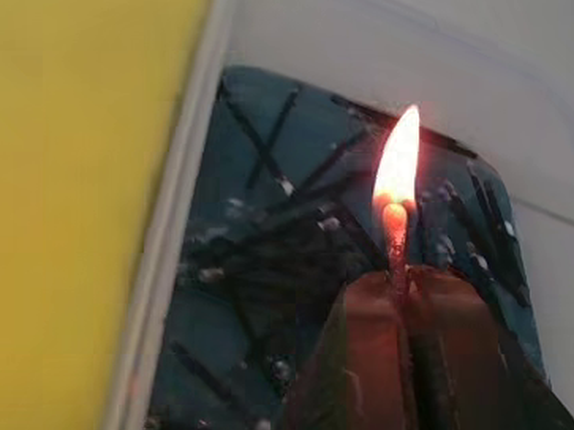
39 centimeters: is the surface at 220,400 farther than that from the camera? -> Nope
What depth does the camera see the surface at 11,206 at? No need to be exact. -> I'd say 18 centimeters.
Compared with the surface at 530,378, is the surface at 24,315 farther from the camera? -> Yep
